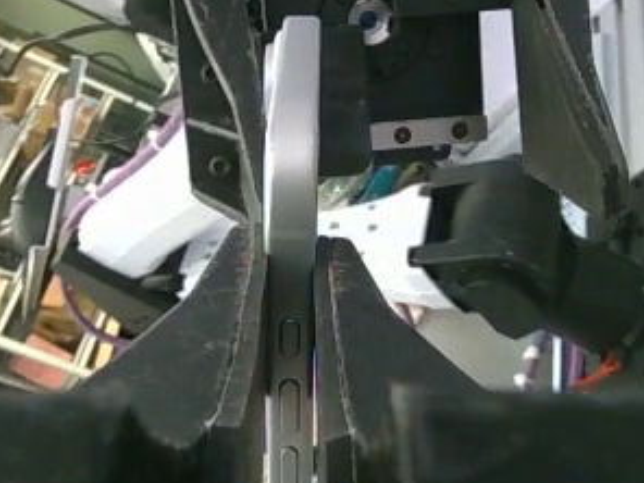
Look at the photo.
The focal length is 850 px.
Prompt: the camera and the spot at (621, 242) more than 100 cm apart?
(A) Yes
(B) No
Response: B

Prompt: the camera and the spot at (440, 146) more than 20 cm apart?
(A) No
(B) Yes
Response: B

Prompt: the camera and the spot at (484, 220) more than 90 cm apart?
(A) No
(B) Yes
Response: A

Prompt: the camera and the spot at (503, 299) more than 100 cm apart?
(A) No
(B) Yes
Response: A

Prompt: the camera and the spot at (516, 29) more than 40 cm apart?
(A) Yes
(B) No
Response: B

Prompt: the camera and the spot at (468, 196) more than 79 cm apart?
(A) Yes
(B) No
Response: B

